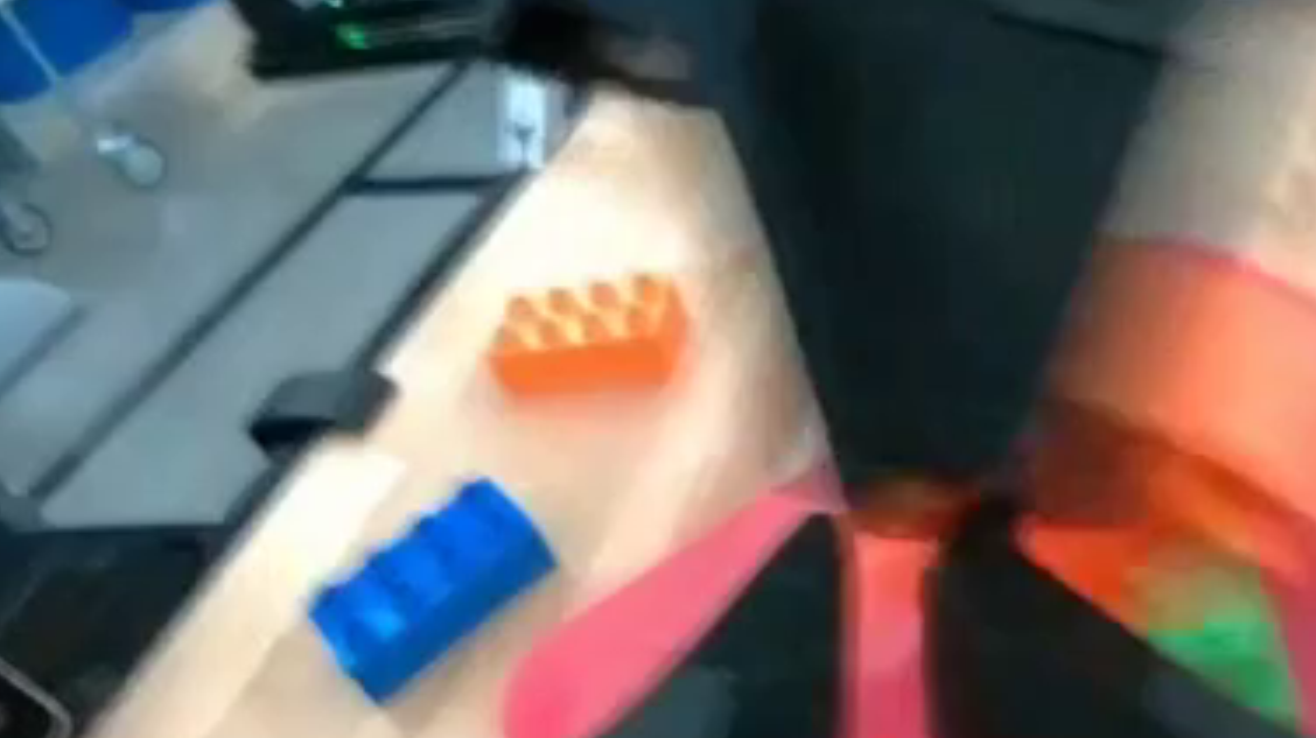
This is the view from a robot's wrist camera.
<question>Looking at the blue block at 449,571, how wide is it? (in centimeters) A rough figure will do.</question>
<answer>3 cm</answer>
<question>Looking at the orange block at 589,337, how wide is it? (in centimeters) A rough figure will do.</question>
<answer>4 cm</answer>
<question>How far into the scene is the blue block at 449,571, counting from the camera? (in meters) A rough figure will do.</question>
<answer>0.32 m</answer>
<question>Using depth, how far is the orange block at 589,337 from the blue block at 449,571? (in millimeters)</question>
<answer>101 mm</answer>
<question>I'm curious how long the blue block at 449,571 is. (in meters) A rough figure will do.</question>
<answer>0.06 m</answer>
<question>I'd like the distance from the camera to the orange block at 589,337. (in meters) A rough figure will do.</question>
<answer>0.39 m</answer>
